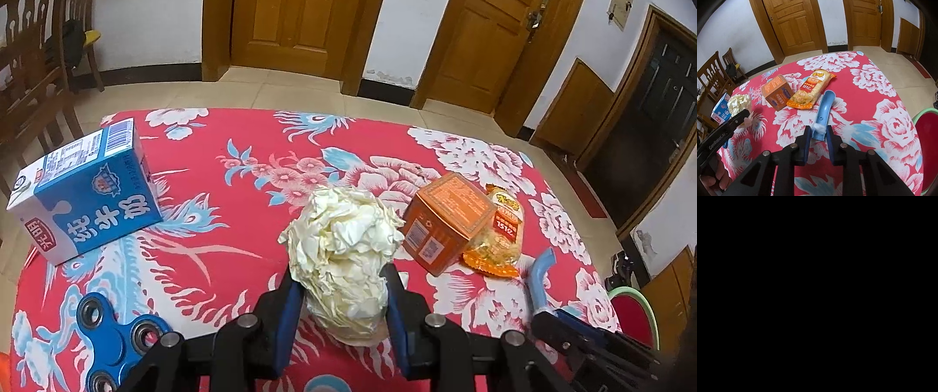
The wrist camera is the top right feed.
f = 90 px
* **the orange snack packet at 811,90 grip opening:** 4.0cm
